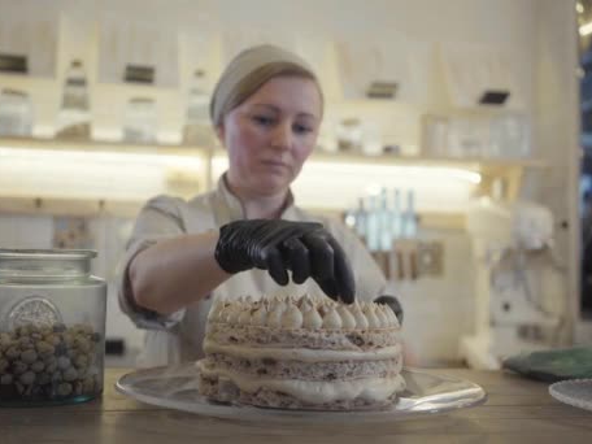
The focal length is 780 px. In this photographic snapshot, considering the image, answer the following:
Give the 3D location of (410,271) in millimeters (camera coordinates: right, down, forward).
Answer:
(496, 216, 3420)

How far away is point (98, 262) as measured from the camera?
3189mm

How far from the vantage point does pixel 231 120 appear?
157cm

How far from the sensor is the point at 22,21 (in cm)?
301

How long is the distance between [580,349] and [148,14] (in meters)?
2.45

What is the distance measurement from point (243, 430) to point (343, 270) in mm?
233

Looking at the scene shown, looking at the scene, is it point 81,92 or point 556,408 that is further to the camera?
point 81,92

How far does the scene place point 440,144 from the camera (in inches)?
129

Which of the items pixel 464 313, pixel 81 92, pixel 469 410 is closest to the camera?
pixel 469 410

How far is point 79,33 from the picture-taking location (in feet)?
10.4

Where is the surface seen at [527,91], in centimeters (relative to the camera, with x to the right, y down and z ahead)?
(106, -60, 365)

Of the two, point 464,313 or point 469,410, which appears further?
point 464,313

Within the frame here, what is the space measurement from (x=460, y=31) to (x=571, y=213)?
955 mm

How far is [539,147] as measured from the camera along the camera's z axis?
140 inches

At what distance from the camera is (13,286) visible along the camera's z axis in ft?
2.92

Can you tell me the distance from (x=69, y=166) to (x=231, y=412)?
258cm

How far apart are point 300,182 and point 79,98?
3.34 feet

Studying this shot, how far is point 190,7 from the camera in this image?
3.28 m

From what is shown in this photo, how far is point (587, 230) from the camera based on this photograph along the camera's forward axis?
348cm

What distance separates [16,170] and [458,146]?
1832 millimetres

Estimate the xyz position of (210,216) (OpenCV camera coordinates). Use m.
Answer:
(-0.18, -0.01, 1.65)

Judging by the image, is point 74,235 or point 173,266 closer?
point 173,266

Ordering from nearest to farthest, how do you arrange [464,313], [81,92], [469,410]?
[469,410] < [81,92] < [464,313]
